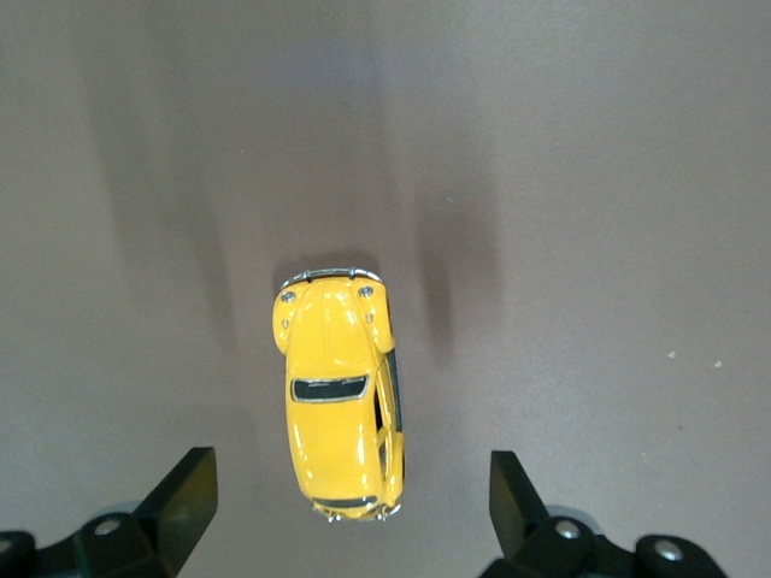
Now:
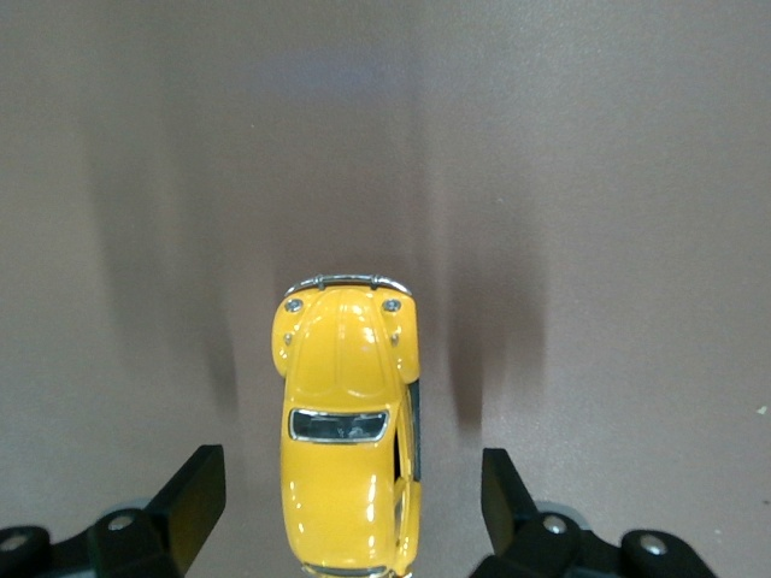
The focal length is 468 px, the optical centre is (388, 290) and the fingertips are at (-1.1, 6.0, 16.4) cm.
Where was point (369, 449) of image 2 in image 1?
[355, 405]
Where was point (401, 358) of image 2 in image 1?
[377, 333]
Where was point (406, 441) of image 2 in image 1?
[385, 397]
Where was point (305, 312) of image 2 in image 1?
[297, 301]
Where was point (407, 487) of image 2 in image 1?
[389, 434]
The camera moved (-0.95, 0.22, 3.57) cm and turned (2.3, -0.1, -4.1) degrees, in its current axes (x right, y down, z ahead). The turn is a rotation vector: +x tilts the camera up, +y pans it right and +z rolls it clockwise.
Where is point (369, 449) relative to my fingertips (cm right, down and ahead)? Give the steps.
In image 1: (355, 405)
Lens distortion: small
Corrected for the turn = (355, 405) rotated by (-2.3, 0.1, 4.1) degrees = (347, 422)
Disparity in y = 422 - 449 = -27 px
Pixels from centre = 422 - 290 = 132 px
Depth = (focal length × move down - pixels from centre × move ahead) / disparity = (468 × 0.22 - 132 × 3.57) / (-27) = (102.96 - 471.24) / (-27) = -368.28 / (-27) = 13.6 cm
Right of the camera = (x - centre x) × depth / focal length = (369 - 388) × 13.6 / 468 = -0.6 cm
Down from the camera = (y - centre y) × depth / focal length = (449 - 290) × 13.6 / 468 = 4.6 cm
Offset = (right, down, depth) - fingertips = (-0.6, 4.6, 13.6) - (-1.1, 6.0, 16.4) = (0.5, -1.4, -2.8) cm
Would the fingertips close on that exact spot? maybe
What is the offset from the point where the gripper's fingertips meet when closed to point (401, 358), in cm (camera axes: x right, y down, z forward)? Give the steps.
In image 1: (377, 333)
Lens distortion: small
Corrected for the turn = (377, 333) rotated by (-2.3, 0.1, 4.1) degrees = (374, 351)
Disparity in x = 374 - 401 = -27 px
Pixels from centre = 374 - 388 = -14 px
Depth = (focal length × move right - pixels from centre × move ahead) / disparity = (468 × (-0.95) - (-14) × 3.57) / (-27) = (-444.6 - (-49.98)) / (-27) = -394.62 / (-27) = 14.6 cm
Right of the camera = (x - centre x) × depth / focal length = (401 - 388) × 14.6 / 468 = 0.4 cm
Down from the camera = (y - centre y) × depth / focal length = (358 - 290) × 14.6 / 468 = 2.1 cm
Offset = (right, down, depth) - fingertips = (0.4, 2.1, 14.6) - (-1.1, 6.0, 16.4) = (1.5, -3.9, -1.8) cm
Would the fingertips close on that exact spot? no
